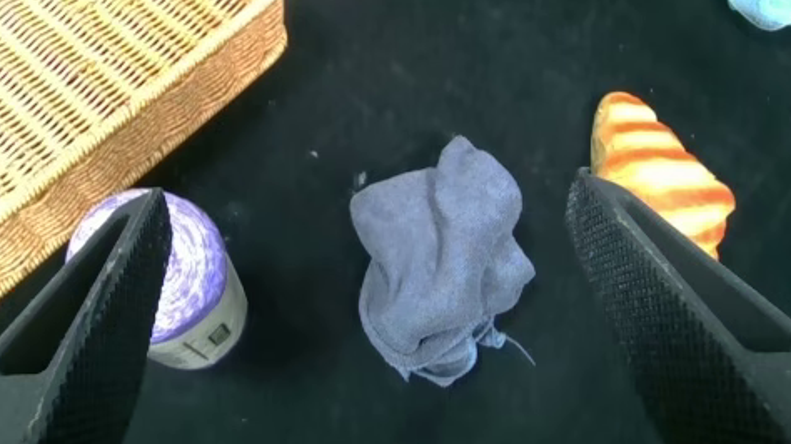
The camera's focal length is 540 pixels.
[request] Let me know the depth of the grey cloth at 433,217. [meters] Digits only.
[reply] 0.29
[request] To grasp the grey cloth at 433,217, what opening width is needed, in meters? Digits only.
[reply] 0.09
